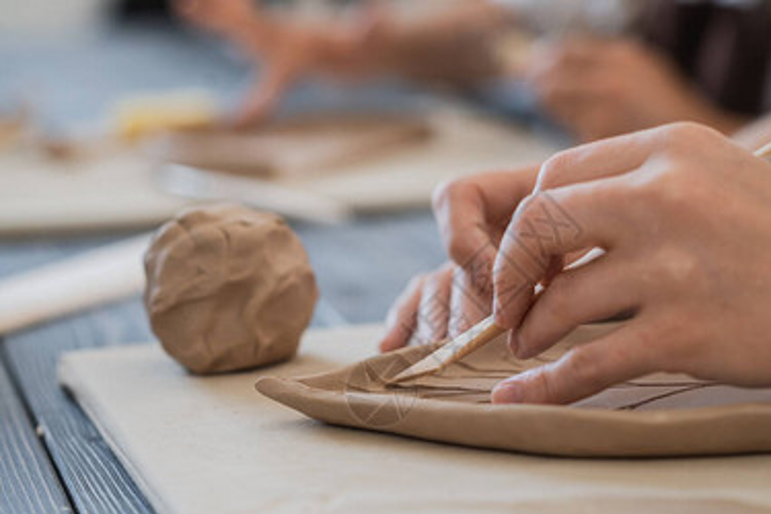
Tell me whether the ball of clay @ 229,288 is closer to the camera than the point at 714,151. True or false?
=> false
The pointed wooden tool @ 763,153 is how far from the camera in centimeters?
=> 60.9
Given 140 cm, is the point at 757,500 nearer the camera than that? True or false?
=> true
Would the point at 607,371 be more than 140 cm from the camera in this shot? True or false?
=> false
Estimate the real-world distance between the pointed wooden tool @ 763,153 and the ball of clay @ 229,288. Answer in centimeters.
=> 19.6
Measure how far the point at 607,371 and the point at 714,151 are from each other. Answer in centimeters.
=> 7.5
